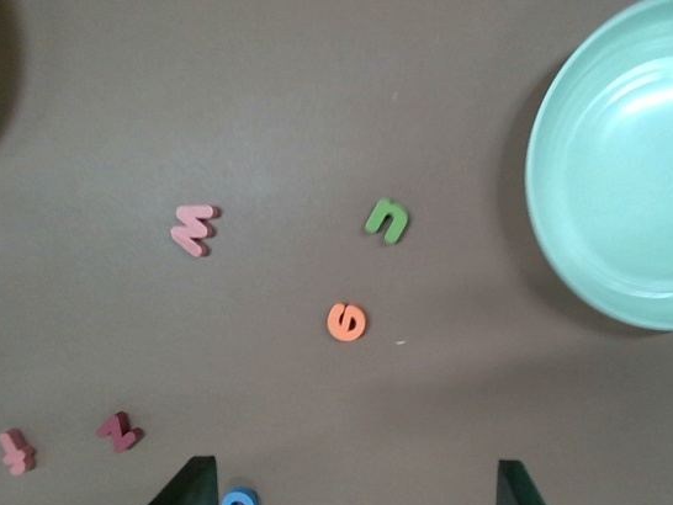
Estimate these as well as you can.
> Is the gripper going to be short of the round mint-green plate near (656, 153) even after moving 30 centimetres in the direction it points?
Nope
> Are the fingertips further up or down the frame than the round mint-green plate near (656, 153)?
Down
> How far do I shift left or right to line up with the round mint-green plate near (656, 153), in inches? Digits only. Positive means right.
7.1
